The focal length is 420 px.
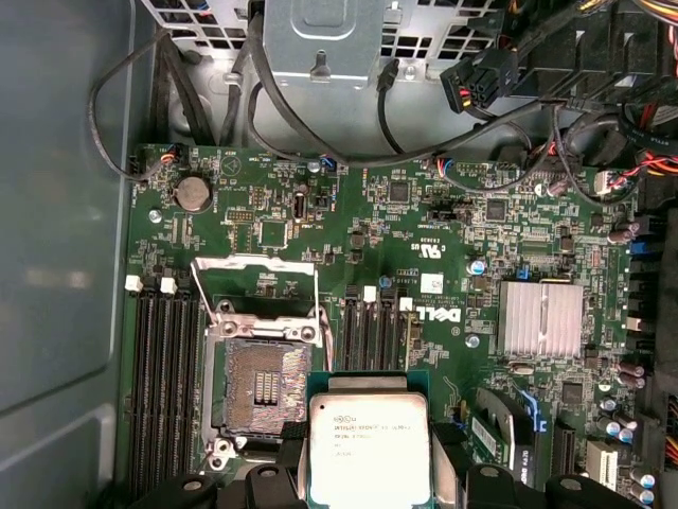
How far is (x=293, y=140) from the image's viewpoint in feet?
0.873

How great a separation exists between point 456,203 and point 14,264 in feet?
0.719

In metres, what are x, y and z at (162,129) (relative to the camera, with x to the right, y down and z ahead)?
(-0.114, -0.084, 0.270)

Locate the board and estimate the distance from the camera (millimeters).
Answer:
[425, 222], 250 millimeters

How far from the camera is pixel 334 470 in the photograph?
13.8 centimetres

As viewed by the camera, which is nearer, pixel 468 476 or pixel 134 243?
pixel 468 476

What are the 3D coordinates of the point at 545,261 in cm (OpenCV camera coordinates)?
(12.3, 0.1, 24.8)

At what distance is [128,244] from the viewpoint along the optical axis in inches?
9.98

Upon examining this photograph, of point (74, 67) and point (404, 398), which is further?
point (74, 67)

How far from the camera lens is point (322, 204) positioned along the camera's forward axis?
24.7 cm

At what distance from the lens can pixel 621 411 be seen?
0.805 ft

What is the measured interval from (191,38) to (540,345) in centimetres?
27.3

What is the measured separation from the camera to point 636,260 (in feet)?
0.796

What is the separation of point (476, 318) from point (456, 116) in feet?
0.417

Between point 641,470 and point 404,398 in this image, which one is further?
point 641,470

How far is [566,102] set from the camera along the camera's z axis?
0.210 meters

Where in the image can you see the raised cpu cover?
[254, 262]

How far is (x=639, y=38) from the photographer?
174 millimetres

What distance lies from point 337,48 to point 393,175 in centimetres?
9.5
